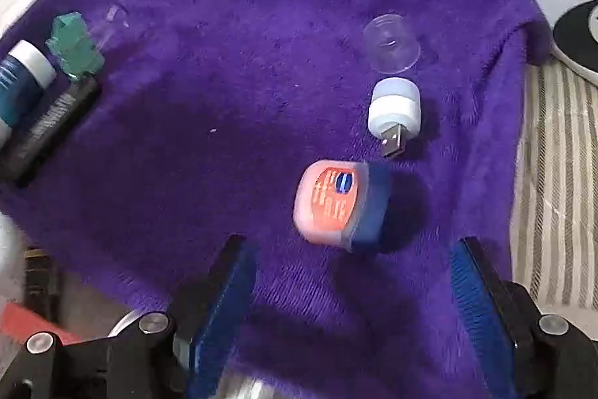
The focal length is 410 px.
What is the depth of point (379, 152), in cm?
18.6
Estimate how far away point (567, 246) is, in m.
0.162
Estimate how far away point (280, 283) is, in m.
0.152
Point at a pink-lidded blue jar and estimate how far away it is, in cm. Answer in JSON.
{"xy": [342, 197], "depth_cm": 15.0}
